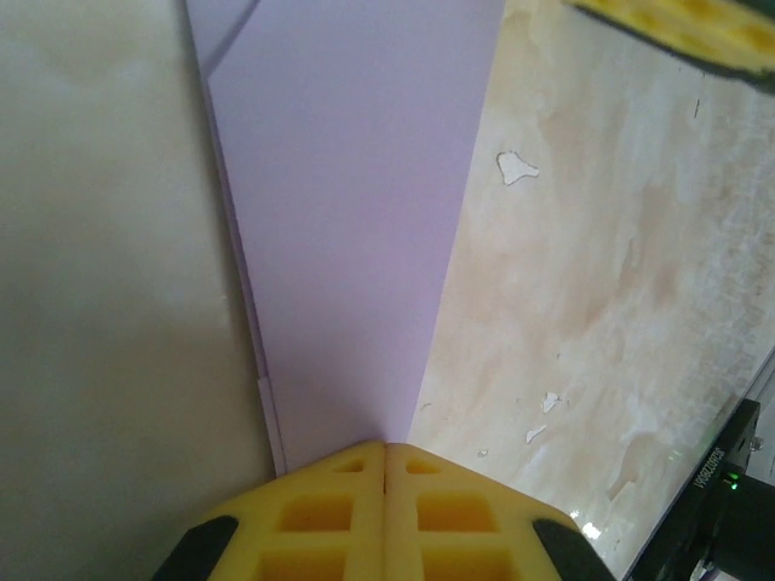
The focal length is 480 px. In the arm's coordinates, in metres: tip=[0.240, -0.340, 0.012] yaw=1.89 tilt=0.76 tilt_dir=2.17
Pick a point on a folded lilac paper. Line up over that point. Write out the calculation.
Folded lilac paper: at (351, 218)
Where the gripper would land: (376, 463)
Offset right in the image ≈ -0.008 m
Offset up in the image ≈ 0.050 m
Image right, in the arm's axes = (cos(yaw), sin(yaw)) = (cos(1.89), sin(1.89)) = (-0.314, 0.949)
Image up, in the arm's axes = (-sin(yaw), cos(yaw)) = (-0.949, -0.314)
Move = offset right * image right + offset up * image up = -0.008 * (-0.314, 0.949) + 0.050 * (-0.949, -0.314) = (-0.045, -0.023) m
New position = tip + move = (0.240, -0.340) + (-0.045, -0.023) = (0.195, -0.363) m
Length of the move = sqrt((-0.045)^2 + (-0.023)^2) = 0.051 m
Lined up to begin with (within 0.02 m)? 0.051 >= 0.02, so no
